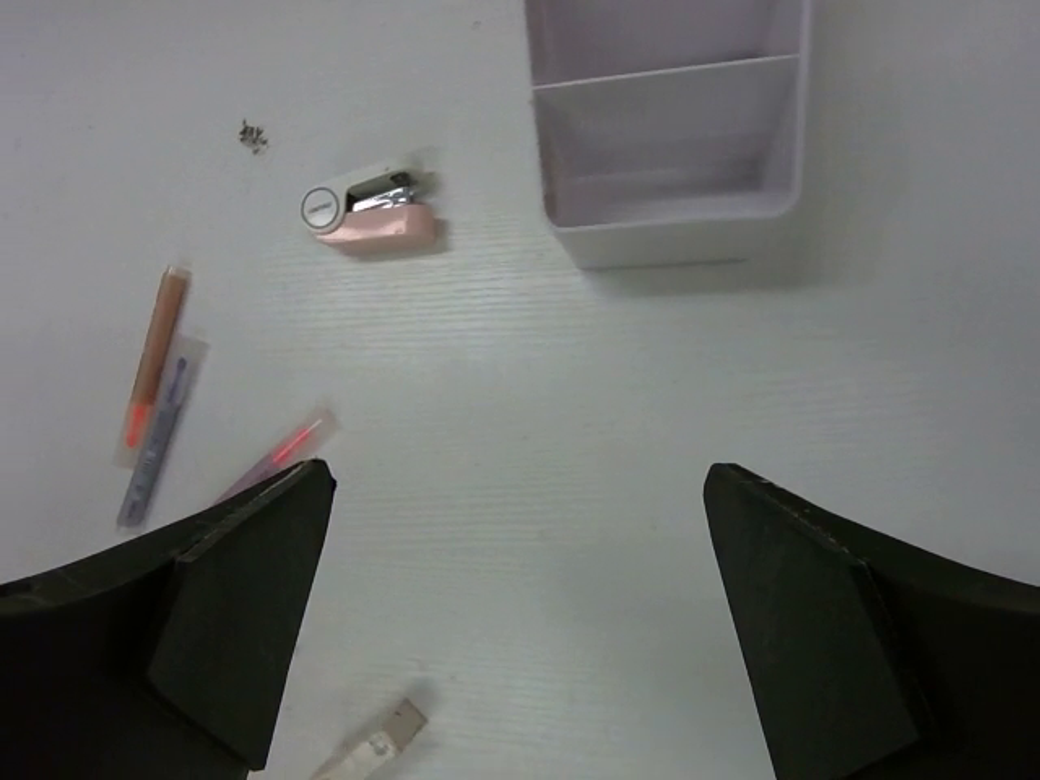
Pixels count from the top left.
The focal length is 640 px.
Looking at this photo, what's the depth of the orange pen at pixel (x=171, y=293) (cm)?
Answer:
About 36.0 cm from the camera.
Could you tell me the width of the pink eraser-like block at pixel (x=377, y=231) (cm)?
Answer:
2.3 cm or so.
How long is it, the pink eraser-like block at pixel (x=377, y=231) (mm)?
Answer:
I'd put the pink eraser-like block at pixel (x=377, y=231) at 58 mm.
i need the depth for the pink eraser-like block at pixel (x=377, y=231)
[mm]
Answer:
Depth: 314 mm.
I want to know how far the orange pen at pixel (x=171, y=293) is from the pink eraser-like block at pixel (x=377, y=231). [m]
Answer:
Estimated: 0.137 m.
